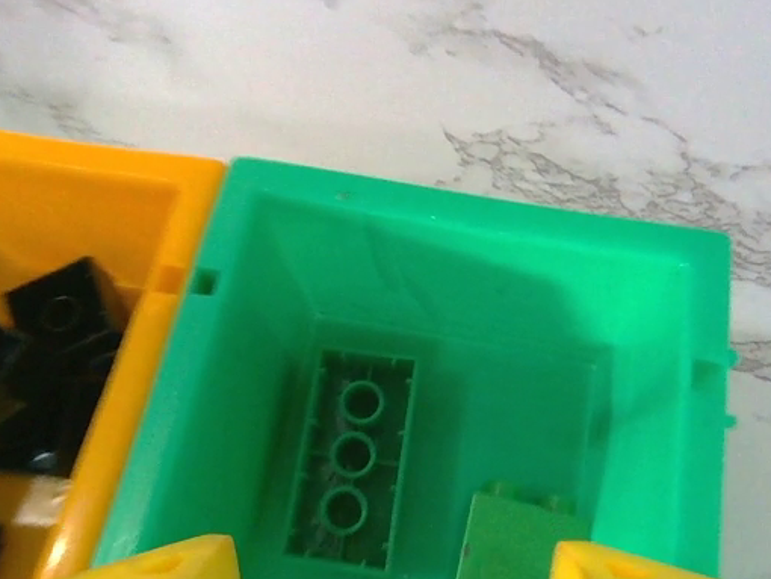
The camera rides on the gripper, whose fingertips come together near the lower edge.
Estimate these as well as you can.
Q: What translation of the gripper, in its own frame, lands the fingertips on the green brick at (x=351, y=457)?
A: 1.4 cm left, 4.0 cm down, 8.6 cm forward
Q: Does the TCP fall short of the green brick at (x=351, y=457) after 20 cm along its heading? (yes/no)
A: No
